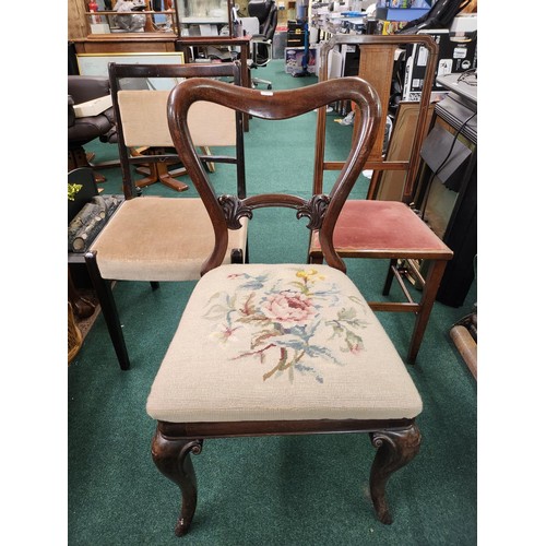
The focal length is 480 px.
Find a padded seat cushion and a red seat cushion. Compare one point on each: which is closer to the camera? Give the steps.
Padded seat cushion: at (281, 352), depth ≈ 85.8 cm
Red seat cushion: at (382, 229), depth ≈ 126.9 cm
Comparison: 85.8 < 126.9
Closer to the camera: padded seat cushion
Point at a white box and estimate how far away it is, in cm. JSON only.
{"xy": [93, 107], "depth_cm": 228.5}
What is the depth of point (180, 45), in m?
2.86
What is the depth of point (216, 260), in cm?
109.6
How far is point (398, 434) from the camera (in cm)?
85.2
